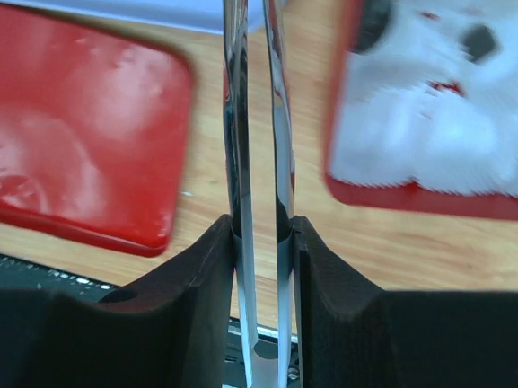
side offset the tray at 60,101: 15.4 centimeters to the left.
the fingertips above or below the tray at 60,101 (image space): Below.
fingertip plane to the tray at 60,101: 13.9 centimeters.
